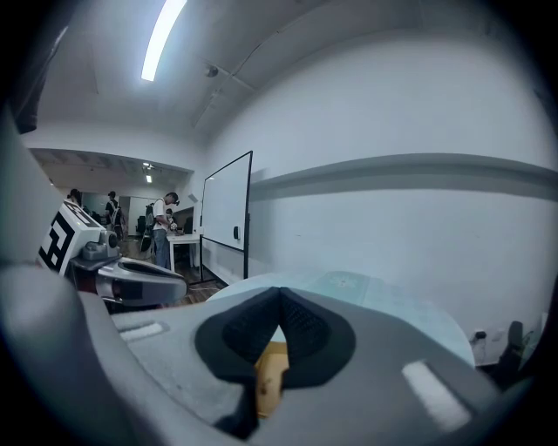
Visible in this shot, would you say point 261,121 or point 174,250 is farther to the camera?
point 174,250

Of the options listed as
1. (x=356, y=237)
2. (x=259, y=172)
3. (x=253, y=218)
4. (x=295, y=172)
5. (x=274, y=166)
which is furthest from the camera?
(x=253, y=218)

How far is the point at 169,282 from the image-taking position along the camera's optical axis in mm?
112

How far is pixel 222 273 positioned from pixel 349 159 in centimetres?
228.3

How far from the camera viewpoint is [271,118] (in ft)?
4.04

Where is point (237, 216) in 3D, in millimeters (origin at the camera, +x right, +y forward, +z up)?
(-394, 1179, 52)

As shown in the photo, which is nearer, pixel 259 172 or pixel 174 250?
pixel 259 172

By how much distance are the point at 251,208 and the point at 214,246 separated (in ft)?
4.15

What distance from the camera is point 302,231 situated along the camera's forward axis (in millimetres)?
1109

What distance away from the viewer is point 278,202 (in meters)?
1.30

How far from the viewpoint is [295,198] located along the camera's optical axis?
1.17 meters

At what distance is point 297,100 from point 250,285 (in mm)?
1595

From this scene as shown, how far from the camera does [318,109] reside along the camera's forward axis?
866 mm

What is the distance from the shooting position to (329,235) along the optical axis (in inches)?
37.52

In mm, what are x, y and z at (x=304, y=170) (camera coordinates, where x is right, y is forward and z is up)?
(185, 951, 394)

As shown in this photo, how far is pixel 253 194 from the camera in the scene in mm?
1568

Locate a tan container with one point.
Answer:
(270,372)

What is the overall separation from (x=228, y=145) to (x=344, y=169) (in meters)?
1.83
